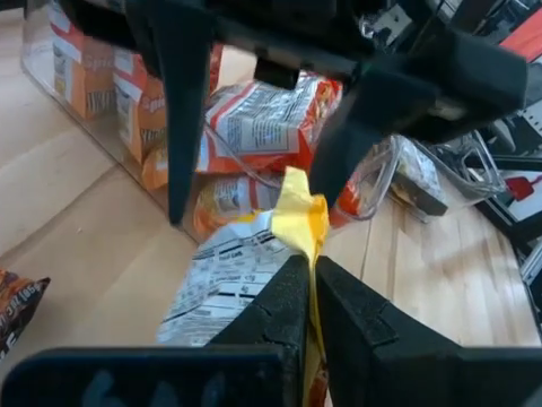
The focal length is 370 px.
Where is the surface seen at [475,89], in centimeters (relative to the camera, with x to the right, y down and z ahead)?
(7.6, -4.2, 13.5)

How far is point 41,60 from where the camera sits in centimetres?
24.1

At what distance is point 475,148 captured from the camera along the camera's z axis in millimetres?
622

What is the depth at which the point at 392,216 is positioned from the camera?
0.464 meters

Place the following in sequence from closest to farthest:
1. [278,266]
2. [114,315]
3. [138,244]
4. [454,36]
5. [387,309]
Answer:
[387,309], [278,266], [454,36], [114,315], [138,244]

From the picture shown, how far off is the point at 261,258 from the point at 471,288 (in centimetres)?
47.8

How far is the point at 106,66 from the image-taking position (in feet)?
0.730

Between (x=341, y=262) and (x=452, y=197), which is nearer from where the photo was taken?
(x=341, y=262)

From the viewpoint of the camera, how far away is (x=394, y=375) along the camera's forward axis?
0.158ft

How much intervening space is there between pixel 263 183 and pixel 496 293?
487 millimetres

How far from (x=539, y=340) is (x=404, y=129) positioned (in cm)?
55.7

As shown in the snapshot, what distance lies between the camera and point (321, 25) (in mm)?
138

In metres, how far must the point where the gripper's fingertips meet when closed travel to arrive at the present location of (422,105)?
0.076

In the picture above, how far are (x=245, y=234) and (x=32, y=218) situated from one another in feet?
0.456

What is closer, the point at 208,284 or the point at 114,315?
the point at 208,284

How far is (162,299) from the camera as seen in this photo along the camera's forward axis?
0.717 feet

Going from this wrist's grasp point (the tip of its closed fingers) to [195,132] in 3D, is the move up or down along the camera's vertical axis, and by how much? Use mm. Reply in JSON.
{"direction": "up", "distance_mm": 46}

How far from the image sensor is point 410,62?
0.503 ft

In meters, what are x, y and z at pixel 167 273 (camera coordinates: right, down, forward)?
(-0.065, 0.044, 0.230)

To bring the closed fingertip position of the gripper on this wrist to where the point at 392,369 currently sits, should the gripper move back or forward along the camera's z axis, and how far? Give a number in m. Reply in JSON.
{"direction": "back", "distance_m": 0.060}

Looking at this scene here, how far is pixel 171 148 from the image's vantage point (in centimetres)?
13.2

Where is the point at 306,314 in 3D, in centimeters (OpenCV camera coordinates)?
(0.8, 2.5, 8.3)

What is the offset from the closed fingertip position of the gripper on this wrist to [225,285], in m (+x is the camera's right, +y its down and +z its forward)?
(-0.027, 0.007, 0.013)

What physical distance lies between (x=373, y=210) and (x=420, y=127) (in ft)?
0.220

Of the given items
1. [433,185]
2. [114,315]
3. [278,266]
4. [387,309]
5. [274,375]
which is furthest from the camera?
[433,185]

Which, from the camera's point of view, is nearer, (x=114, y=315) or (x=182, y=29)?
(x=182, y=29)
